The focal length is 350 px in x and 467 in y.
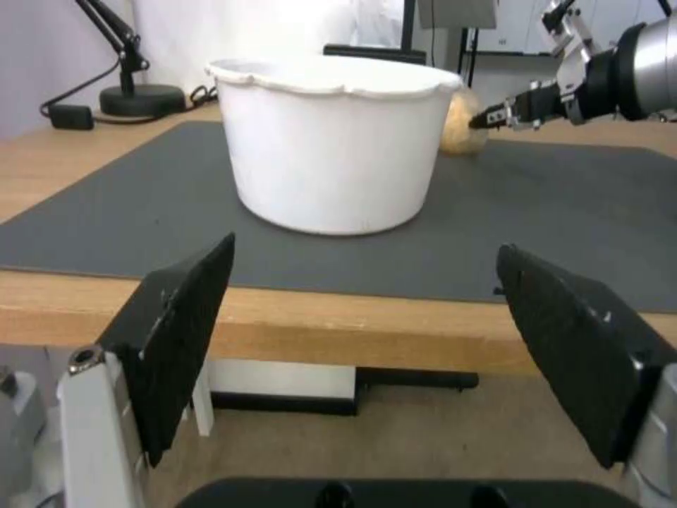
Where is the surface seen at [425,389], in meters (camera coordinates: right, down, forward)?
(0.316, 0.363, 1.232)

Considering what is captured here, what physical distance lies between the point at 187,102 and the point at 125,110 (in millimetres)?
149

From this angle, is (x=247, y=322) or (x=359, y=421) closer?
(x=247, y=322)

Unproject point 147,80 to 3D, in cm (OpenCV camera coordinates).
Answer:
(-44.8, -30.9, 80.0)

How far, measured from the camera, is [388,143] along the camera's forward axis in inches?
10.41

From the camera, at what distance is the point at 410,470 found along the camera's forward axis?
1.008 m

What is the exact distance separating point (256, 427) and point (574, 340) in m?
1.130

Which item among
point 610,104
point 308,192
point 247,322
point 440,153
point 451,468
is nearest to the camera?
point 247,322

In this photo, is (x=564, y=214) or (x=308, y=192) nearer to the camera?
(x=308, y=192)

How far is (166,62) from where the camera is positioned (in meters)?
0.789

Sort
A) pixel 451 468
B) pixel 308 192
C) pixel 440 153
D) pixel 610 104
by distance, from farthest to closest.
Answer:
pixel 451 468, pixel 440 153, pixel 610 104, pixel 308 192

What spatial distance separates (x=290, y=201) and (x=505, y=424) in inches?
44.84

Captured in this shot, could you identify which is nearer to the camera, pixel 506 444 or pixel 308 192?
pixel 308 192

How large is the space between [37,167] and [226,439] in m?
0.833

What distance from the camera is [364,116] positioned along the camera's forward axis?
247 millimetres

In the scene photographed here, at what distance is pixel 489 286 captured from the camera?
0.260 metres

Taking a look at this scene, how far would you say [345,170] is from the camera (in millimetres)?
267

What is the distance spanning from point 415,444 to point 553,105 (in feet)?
2.916

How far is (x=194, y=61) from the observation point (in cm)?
78.8

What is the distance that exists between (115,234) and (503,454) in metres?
1.148

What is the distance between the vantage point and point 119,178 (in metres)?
0.373

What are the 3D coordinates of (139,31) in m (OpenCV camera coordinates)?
(-0.449, -0.380, 0.766)

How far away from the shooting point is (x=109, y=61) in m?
0.746
